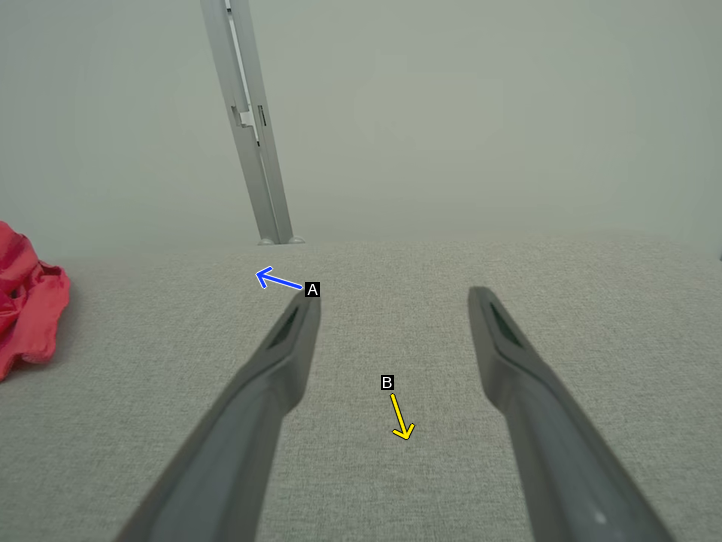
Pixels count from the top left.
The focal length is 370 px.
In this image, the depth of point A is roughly 39.8 cm.
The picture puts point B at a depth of 21.9 cm.
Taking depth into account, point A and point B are 24.4 cm apart.
